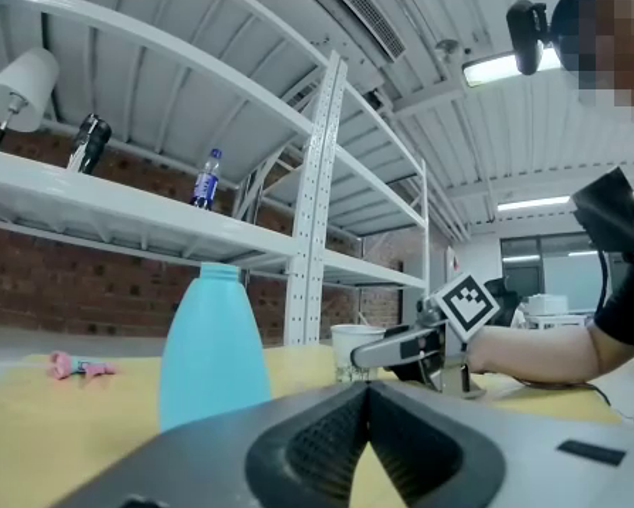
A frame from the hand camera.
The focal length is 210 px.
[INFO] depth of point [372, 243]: 74.6 inches
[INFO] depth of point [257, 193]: 47.0 inches
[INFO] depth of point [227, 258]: 36.2 inches
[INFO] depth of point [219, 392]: 4.3 inches
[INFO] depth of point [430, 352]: 8.4 inches
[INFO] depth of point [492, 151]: 80.4 inches
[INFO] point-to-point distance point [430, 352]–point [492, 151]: 123.1 inches
